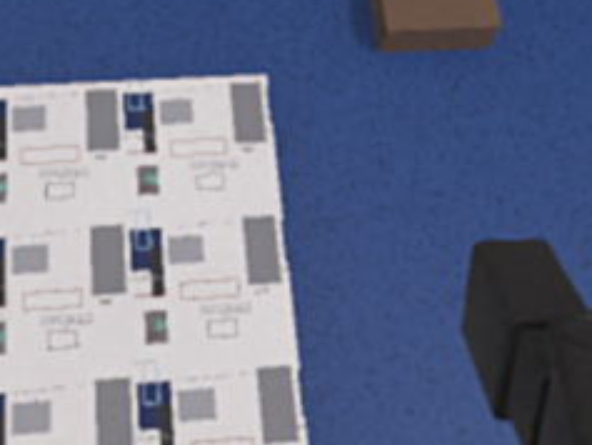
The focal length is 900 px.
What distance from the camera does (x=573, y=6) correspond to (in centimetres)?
37.3

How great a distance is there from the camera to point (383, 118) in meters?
0.34

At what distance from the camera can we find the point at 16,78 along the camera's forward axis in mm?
331

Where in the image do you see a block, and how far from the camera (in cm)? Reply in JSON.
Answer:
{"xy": [433, 6], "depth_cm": 34.5}

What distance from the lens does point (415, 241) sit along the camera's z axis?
329mm

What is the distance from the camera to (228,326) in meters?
0.30

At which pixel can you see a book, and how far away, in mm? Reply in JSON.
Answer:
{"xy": [68, 346], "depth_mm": 290}
